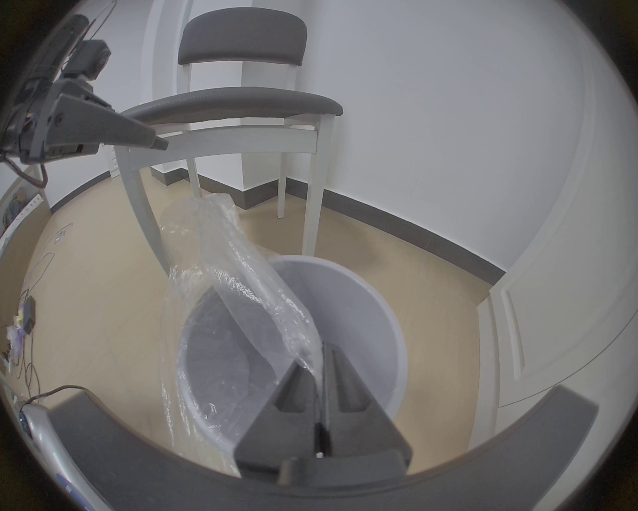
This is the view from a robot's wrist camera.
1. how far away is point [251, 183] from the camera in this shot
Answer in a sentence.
Point [251, 183] has a depth from the camera of 28.6 inches.
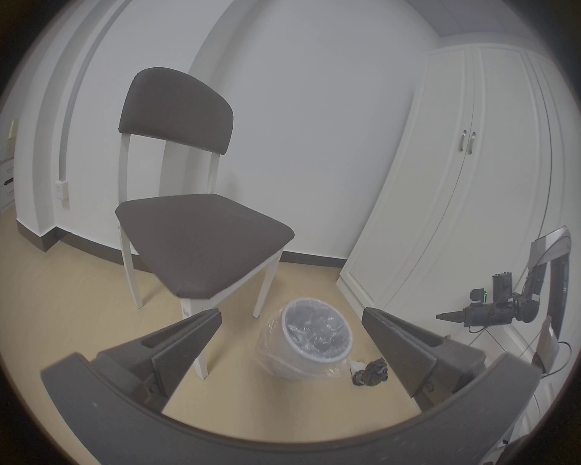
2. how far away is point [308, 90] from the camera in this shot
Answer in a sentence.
Point [308, 90] has a depth from the camera of 26.1 inches.
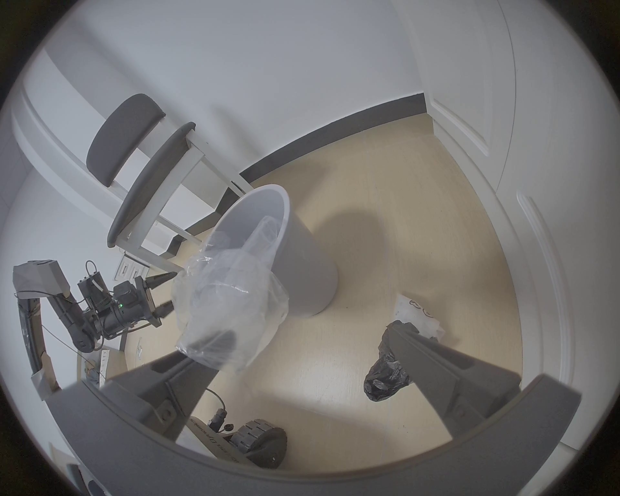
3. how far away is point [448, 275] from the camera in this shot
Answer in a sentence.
Point [448, 275] has a depth from the camera of 10.7 inches.
